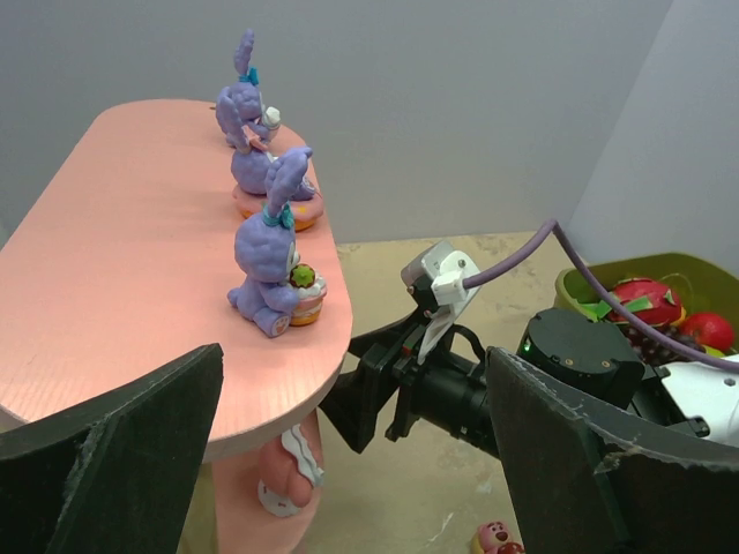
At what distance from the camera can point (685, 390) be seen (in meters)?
0.31

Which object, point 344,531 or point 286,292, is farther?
point 344,531

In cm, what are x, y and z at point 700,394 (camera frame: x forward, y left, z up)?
(30.1, -21.9, -7.7)

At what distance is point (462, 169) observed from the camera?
0.95m

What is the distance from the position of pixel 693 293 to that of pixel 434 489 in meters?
0.62

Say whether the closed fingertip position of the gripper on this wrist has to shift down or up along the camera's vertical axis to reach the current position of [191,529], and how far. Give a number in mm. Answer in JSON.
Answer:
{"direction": "down", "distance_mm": 97}

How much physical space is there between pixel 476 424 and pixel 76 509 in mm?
278

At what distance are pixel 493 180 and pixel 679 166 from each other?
1.205 ft

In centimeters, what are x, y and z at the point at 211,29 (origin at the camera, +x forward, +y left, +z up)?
(64.3, 23.9, 36.3)

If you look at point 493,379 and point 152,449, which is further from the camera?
point 493,379

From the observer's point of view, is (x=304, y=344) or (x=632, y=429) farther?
(x=304, y=344)

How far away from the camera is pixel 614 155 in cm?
104.1

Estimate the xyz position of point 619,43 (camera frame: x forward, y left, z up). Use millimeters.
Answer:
(899, -491, 480)

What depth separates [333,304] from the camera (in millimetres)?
256

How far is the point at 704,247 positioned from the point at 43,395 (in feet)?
3.43

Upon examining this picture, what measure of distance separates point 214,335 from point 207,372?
8.8 cm

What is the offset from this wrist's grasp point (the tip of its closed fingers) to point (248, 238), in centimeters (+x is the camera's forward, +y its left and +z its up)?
(5.5, 5.0, 4.3)

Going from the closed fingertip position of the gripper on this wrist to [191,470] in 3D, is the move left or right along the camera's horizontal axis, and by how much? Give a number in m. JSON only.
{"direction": "left", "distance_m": 0.043}

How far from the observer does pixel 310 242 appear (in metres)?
0.30

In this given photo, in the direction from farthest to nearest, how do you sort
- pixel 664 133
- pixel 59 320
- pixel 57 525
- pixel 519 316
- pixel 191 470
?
pixel 664 133, pixel 519 316, pixel 59 320, pixel 191 470, pixel 57 525

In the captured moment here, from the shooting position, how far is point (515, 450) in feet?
0.38

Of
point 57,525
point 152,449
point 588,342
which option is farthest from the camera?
point 588,342

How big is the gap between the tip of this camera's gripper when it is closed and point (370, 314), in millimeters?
650

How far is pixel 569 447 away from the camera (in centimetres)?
8.6

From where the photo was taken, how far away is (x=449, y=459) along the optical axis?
1.939 feet

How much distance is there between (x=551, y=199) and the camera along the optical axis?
1106 mm

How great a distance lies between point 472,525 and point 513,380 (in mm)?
491
